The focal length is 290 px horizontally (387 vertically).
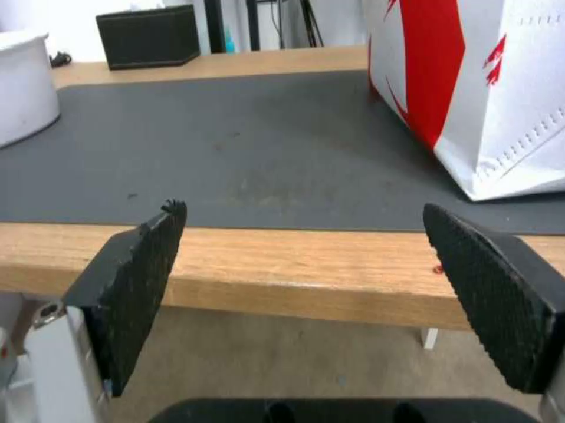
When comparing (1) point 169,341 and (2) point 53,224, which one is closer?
(2) point 53,224

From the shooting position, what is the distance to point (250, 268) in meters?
0.213

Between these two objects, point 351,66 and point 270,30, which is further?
point 270,30

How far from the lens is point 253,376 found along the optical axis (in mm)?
980

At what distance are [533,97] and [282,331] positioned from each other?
3.263 ft

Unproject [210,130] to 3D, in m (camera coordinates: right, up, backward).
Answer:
(-0.096, 0.082, -0.387)

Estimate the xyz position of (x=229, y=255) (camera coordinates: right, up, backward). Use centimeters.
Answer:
(-4.1, -2.5, -22.2)

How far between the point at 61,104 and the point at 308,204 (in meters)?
0.535

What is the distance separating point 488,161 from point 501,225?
39mm

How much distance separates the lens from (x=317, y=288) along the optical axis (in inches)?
7.81

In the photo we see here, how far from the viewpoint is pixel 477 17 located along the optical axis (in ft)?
0.633

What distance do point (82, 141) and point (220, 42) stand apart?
0.659 metres

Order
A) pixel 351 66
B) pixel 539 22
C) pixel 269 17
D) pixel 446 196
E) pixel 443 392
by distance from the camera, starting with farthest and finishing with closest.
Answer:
pixel 269 17, pixel 443 392, pixel 351 66, pixel 446 196, pixel 539 22

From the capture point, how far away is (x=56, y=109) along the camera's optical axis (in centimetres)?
45.0

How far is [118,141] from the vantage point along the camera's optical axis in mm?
388

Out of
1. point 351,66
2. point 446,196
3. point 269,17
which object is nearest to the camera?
point 446,196

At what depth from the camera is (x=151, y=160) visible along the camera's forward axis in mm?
341

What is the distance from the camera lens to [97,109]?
49.2 centimetres

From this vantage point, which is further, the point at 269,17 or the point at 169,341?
the point at 269,17

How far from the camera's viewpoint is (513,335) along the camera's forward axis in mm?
79

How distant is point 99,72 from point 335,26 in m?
2.501

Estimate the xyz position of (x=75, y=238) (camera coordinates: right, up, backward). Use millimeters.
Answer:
(-180, -18, -250)

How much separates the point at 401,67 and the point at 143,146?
311mm
